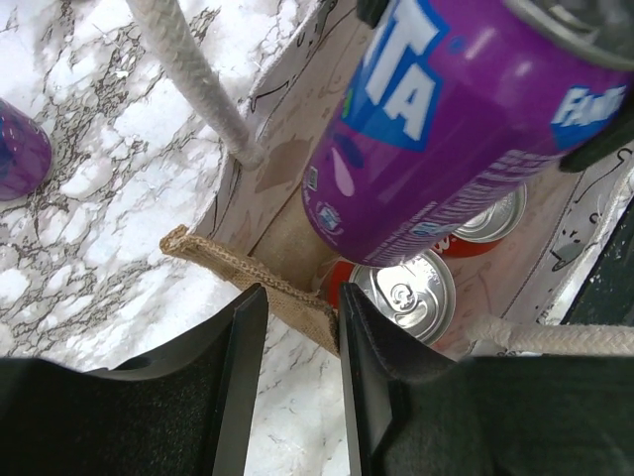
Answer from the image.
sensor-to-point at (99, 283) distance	27.5 cm.
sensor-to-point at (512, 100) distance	8.2 cm.
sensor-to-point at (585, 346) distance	12.2 cm.
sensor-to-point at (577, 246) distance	16.5 cm.
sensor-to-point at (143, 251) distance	28.1 cm.
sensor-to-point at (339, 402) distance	28.8 cm.
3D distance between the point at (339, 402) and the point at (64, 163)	26.7 cm.
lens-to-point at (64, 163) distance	28.1 cm.
